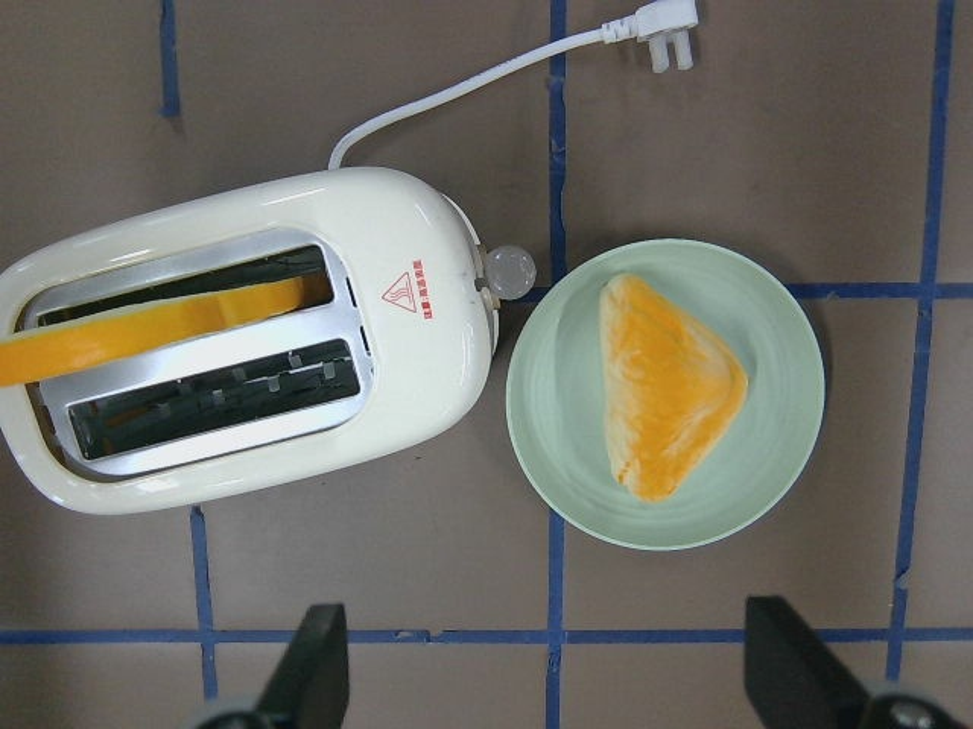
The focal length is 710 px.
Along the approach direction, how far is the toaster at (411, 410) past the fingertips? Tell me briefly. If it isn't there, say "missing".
Approximately 14.8 centimetres.
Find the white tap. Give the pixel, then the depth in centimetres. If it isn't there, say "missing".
missing
